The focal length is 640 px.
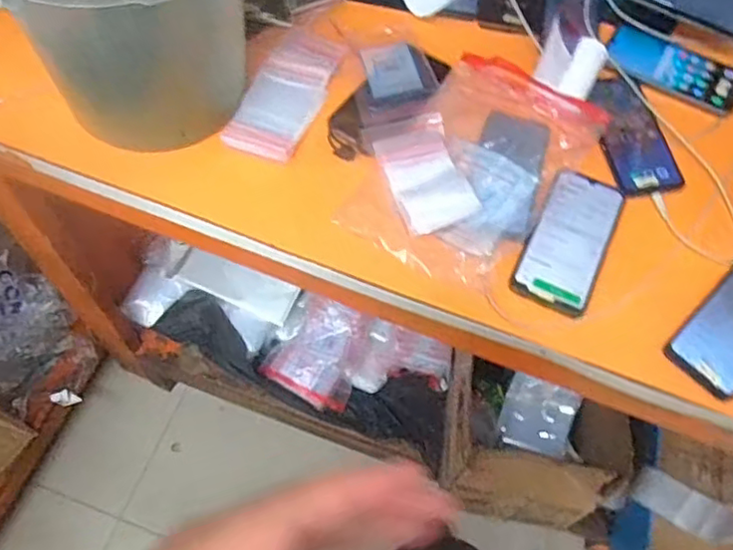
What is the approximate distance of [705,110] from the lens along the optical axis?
75.5cm

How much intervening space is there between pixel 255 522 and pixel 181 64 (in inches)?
20.22

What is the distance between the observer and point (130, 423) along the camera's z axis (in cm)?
132.3

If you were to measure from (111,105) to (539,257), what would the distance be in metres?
0.463

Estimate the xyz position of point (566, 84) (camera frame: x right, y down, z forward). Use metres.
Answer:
(0.226, -0.216, 0.723)

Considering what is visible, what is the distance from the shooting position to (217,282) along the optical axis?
124.6 cm

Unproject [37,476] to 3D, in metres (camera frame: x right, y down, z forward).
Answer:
(-0.637, 0.391, 1.237)

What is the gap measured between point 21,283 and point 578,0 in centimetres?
104.7

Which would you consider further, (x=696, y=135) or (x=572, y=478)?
(x=572, y=478)

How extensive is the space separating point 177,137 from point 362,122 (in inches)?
7.97

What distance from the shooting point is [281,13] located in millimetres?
784

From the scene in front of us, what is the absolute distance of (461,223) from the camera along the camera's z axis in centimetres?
68.0

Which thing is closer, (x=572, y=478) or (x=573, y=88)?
(x=573, y=88)

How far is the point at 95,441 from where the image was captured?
1.293 meters

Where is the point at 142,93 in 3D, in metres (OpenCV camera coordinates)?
(-0.222, -0.180, 0.634)

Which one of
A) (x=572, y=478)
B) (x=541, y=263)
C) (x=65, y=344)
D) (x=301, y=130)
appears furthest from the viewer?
(x=65, y=344)

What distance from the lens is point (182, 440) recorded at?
1.327m

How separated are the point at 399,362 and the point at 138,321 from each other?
0.523 meters

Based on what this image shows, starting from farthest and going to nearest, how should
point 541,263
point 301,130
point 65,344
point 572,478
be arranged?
point 65,344 > point 572,478 > point 301,130 > point 541,263

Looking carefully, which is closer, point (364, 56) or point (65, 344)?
point (364, 56)

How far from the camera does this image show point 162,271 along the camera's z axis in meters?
1.245

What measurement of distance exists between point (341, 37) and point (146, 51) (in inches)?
10.86

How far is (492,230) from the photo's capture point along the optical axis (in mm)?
673
